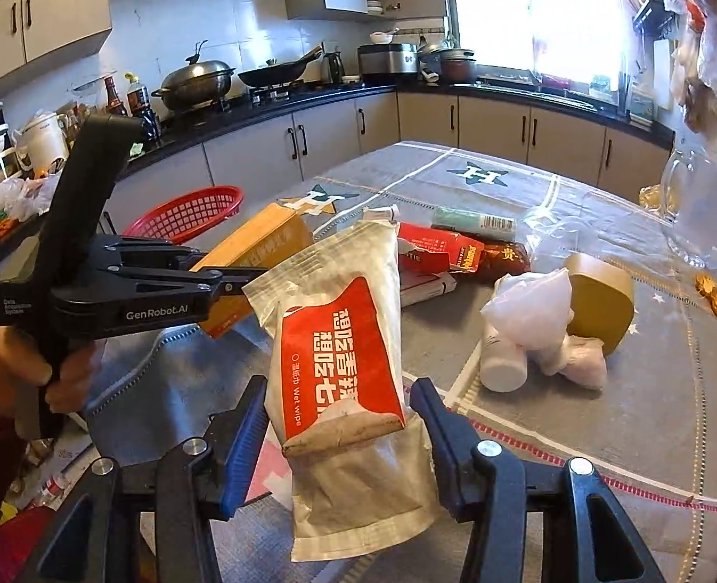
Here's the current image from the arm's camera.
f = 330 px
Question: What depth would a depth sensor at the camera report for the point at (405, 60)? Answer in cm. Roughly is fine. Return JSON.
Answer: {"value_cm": 142}

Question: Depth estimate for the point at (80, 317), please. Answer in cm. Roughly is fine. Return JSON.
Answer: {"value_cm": 10}

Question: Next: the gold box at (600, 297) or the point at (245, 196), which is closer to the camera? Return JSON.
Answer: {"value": "gold box at (600, 297)"}

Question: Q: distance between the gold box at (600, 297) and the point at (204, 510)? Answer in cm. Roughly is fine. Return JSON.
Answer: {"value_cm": 23}

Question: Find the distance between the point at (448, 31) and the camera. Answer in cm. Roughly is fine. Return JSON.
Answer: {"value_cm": 156}

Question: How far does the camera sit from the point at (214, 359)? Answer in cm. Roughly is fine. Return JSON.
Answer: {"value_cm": 22}

